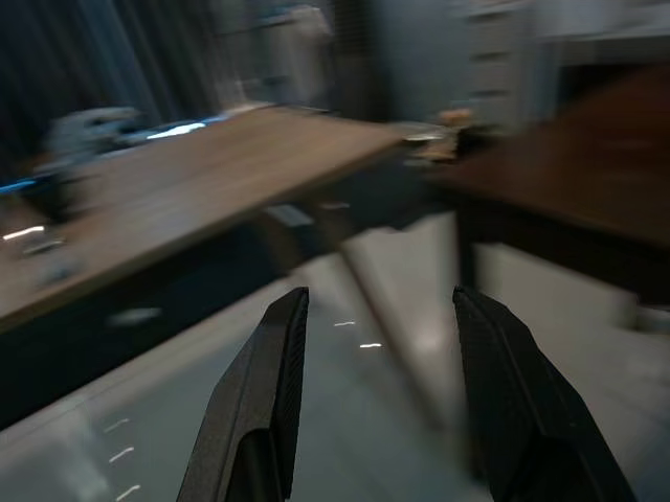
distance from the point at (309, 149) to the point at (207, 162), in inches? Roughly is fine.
Best guess: 9 inches.
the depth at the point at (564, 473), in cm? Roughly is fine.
Depth: 7 centimeters.
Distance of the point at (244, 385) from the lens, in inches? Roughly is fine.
Roughly 3 inches from the viewpoint.
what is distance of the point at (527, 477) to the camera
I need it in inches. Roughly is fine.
About 3 inches.
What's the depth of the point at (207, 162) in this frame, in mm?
The depth is 922 millimeters.
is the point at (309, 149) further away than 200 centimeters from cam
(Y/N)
N.
